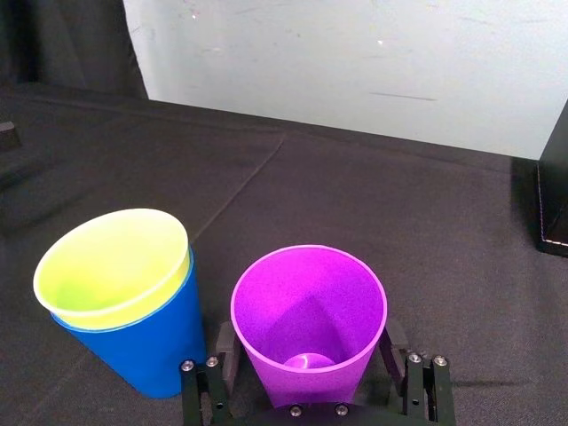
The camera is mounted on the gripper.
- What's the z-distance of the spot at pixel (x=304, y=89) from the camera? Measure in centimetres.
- 72.4 centimetres.
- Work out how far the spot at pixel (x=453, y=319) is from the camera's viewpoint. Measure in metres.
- Its depth is about 0.228 metres.
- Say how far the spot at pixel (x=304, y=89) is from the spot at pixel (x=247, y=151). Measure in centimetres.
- Somewhere around 37.4 centimetres.
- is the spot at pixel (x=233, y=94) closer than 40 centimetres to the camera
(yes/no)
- no
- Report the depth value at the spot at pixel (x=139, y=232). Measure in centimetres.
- Approximately 17.8 centimetres.
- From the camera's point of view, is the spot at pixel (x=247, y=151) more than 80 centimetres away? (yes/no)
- no
